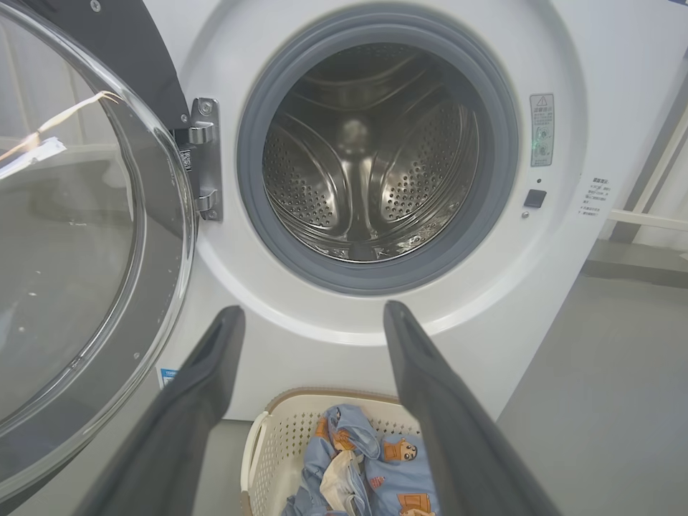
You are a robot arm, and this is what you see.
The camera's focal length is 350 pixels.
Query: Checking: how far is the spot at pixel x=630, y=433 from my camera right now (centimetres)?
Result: 71.3 cm.
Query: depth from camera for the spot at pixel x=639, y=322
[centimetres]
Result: 108.2 cm.
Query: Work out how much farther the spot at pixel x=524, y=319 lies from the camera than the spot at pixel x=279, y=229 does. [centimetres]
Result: 7.4 cm.
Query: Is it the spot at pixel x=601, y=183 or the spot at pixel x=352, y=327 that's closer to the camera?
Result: The spot at pixel x=601, y=183.
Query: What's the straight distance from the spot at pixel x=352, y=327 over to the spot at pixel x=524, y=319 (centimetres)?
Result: 24.3 cm.
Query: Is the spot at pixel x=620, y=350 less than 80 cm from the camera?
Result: No.
